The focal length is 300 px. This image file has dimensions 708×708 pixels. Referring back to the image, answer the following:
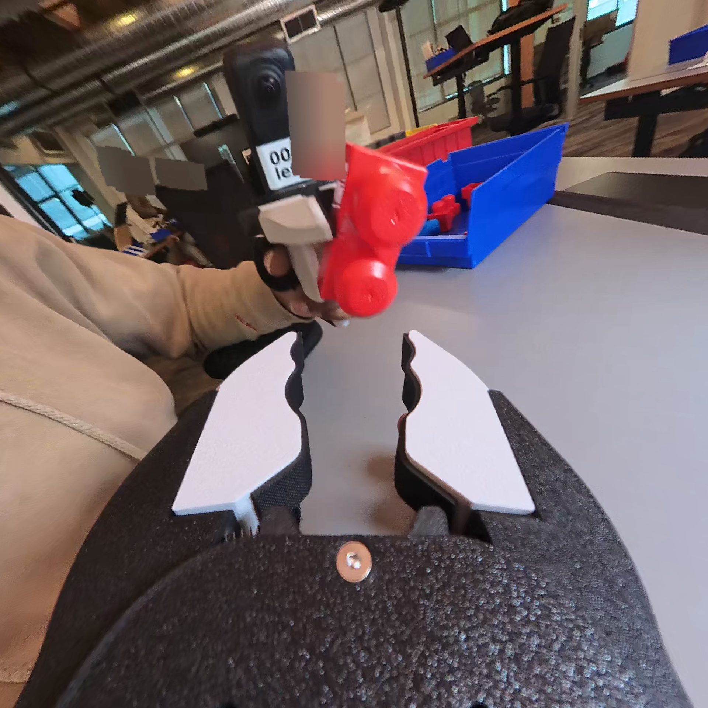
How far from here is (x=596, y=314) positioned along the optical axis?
0.893 ft

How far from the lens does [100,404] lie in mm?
231

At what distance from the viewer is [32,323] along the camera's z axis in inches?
9.02

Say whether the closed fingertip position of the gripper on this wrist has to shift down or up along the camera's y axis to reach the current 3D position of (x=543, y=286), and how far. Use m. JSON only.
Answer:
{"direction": "up", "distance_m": 0.066}

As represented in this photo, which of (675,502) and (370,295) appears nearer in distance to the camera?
(370,295)

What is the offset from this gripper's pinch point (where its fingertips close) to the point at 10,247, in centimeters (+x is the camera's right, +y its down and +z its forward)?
(-29.1, -8.2, 10.7)

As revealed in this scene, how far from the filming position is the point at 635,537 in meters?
0.15

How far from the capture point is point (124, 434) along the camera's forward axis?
9.21 inches

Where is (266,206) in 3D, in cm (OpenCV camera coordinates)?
(-5.0, -8.5, 17.1)

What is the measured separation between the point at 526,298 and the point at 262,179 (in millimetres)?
285

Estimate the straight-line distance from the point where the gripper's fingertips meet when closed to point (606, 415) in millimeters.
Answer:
185

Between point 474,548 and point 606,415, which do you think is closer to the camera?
point 474,548

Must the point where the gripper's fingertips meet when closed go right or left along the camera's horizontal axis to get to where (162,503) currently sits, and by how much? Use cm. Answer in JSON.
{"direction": "left", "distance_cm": 4.0}

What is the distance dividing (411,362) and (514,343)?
0.22 metres

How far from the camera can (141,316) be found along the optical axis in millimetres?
361

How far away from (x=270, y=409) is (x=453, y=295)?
34.1 cm

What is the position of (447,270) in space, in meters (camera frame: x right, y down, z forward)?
(0.137, -0.122, 0.435)

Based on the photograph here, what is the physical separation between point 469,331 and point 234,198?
1.35m

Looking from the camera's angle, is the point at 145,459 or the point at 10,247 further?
the point at 10,247

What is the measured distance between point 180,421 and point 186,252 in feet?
15.06

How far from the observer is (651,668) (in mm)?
42

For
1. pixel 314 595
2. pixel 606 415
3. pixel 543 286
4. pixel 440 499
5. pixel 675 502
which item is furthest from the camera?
pixel 543 286

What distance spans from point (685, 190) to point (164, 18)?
231.68 inches

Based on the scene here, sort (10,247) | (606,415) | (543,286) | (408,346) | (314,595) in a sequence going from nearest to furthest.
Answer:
(314,595), (408,346), (606,415), (10,247), (543,286)

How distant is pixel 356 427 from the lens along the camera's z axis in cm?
26.2

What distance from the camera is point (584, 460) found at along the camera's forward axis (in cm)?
18.2

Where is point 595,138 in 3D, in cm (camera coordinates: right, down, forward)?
(272.1, -242.6, 334.4)
